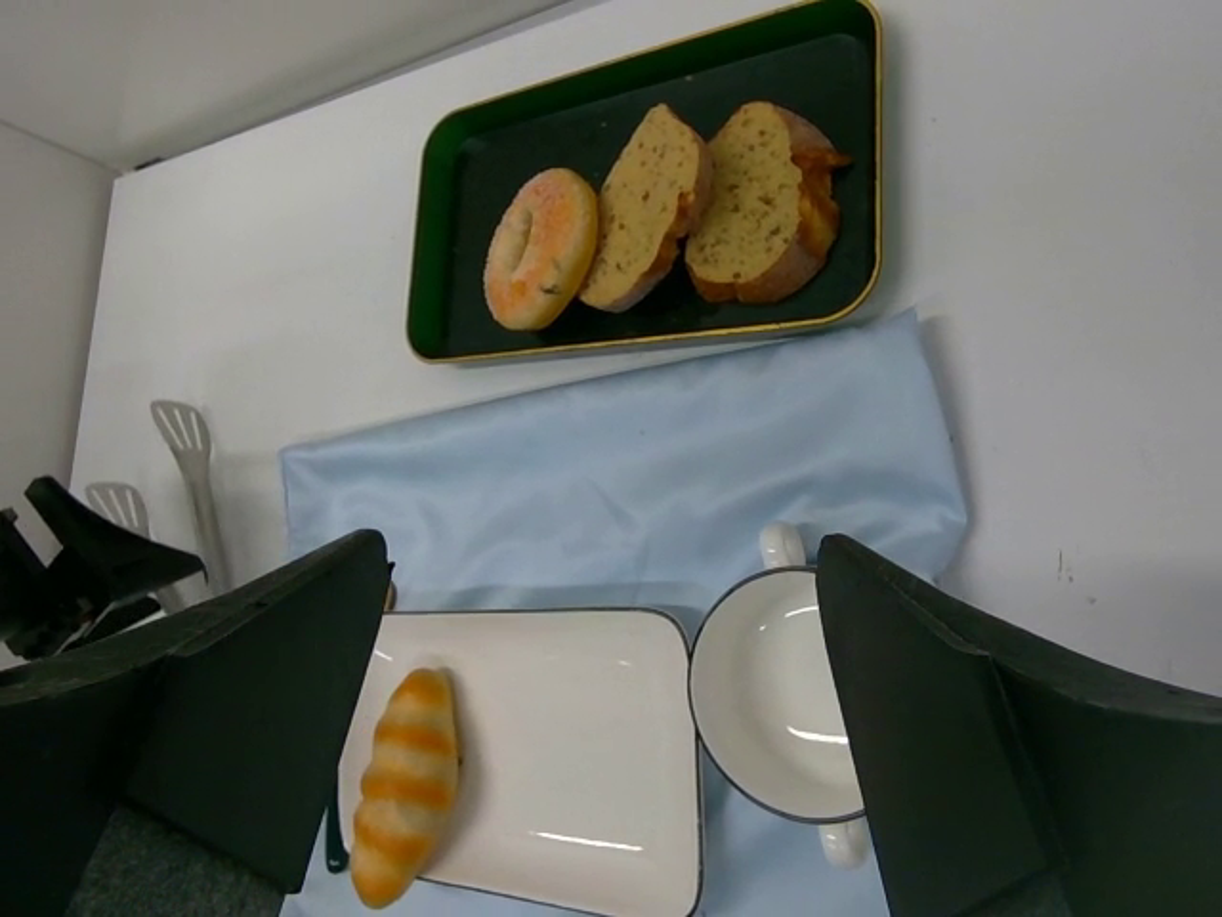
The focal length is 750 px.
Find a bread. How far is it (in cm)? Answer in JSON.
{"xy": [659, 180], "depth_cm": 39.3}
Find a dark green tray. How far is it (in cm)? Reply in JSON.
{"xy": [808, 58], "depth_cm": 41.7}
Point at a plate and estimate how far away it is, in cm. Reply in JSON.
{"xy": [579, 791], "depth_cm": 40.6}
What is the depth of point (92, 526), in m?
0.51
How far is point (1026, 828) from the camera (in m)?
0.07
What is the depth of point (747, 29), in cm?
42.2
